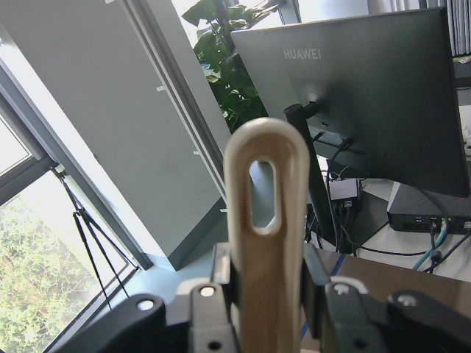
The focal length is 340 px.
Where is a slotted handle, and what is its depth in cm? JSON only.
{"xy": [267, 253], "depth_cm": 13.7}
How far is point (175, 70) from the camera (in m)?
0.593
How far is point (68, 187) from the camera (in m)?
1.839
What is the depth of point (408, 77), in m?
0.483
